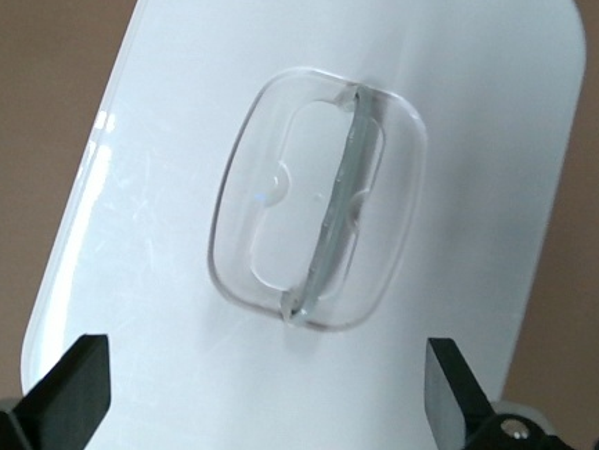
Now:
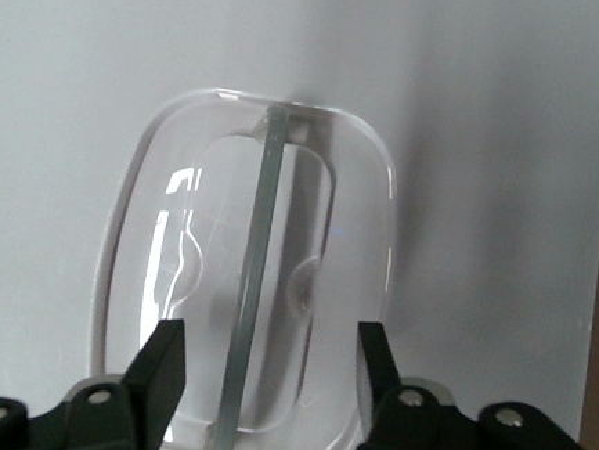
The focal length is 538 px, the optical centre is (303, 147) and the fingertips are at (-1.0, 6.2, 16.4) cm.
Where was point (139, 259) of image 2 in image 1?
[244, 177]
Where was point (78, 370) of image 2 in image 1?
[200, 245]
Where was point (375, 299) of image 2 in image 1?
[402, 222]
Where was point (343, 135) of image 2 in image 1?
[394, 111]
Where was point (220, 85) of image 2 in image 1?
[315, 66]
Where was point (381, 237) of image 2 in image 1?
[411, 182]
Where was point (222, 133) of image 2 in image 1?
[311, 99]
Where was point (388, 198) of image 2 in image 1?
[419, 157]
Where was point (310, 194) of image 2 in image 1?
[369, 148]
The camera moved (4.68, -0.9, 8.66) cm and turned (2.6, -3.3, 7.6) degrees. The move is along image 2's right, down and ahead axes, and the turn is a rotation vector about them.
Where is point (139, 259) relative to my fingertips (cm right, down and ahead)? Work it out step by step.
Match in image 1: (244, 177)
Lens distortion: small
With the camera's turn undone = (244, 177) rotated by (-2.6, 3.3, -7.6) degrees = (281, 207)
Disparity in x = 281 - 139 = 142 px
Pixels from centre = 281 - 303 = -22 px
Depth = (focal length · move right - pixels from centre · move ahead) / disparity = (538 · 4.68 - (-22) · 8.66) / 142 = (2517.84 - (-190.52)) / 142 = 2708.36 / 142 = 19.1 cm
Right of the camera = (x - centre x) · depth / focal length = (139 - 303) · 19.1 / 538 = -5.8 cm
Down from the camera = (y - centre y) · depth / focal length = (259 - 147) · 19.1 / 538 = 4.0 cm
From the fingertips = (right, down, depth) - fingertips = (-5.8, 4.0, 19.1) - (-1.0, 6.2, 16.4) = (-4.8, -2.2, 2.7) cm
Would the fingertips close on that exact spot? no
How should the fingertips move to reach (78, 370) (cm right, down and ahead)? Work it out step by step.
Match in image 1: (200, 245)
Lens distortion: small
With the camera's turn undone = (200, 245) rotated by (-2.6, 3.3, -7.6) degrees = (246, 280)
Disparity in x = 246 - 78 = 168 px
Pixels from centre = 246 - 303 = -57 px
Depth = (focal length · move right - pixels from centre · move ahead) / disparity = (538 · 4.68 - (-57) · 8.66) / 168 = (2517.84 - (-493.62)) / 168 = 3011.46 / 168 = 17.9 cm
Right of the camera = (x - centre x) · depth / focal length = (78 - 303) · 17.9 / 538 = -7.5 cm
Down from the camera = (y - centre y) · depth / focal length = (370 - 147) · 17.9 / 538 = 7.4 cm
From the fingertips = (right, down, depth) - fingertips = (-7.5, 7.4, 17.9) - (-1.0, 6.2, 16.4) = (-6.5, 1.2, 1.5) cm
Would the fingertips close on that exact spot? no
